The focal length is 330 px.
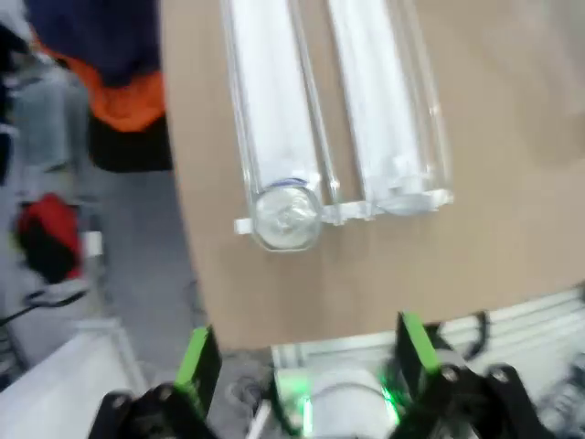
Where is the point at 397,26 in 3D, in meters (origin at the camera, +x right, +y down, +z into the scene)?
(0.118, -0.253, 0.331)

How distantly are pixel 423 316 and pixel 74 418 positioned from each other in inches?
53.48

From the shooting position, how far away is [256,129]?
1.154ft

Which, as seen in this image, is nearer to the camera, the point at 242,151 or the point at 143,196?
the point at 242,151

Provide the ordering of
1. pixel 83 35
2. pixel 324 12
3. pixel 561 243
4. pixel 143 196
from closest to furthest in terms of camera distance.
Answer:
1. pixel 324 12
2. pixel 561 243
3. pixel 83 35
4. pixel 143 196

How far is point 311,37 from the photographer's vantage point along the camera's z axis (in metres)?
0.33

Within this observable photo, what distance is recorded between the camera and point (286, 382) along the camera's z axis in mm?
566

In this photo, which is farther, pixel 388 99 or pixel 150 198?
pixel 150 198

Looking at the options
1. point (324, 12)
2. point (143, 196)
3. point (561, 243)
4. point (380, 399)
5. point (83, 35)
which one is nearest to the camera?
point (324, 12)

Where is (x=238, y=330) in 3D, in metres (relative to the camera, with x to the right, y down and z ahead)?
(-0.078, 0.120, 0.407)

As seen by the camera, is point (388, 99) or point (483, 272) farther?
point (483, 272)

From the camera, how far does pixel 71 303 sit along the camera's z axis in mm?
1402

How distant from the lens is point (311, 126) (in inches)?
13.92

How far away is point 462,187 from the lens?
36.4cm

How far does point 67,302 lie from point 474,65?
1680 mm

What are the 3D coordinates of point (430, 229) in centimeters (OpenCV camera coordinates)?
(15.7, -0.9, 37.5)

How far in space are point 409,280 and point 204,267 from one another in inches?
9.92

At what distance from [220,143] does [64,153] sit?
119.9 cm

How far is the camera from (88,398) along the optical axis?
109.1 centimetres

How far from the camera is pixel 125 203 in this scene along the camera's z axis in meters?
1.30

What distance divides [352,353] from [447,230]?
0.946 feet

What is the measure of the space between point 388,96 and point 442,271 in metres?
0.22

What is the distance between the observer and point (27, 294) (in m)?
1.35
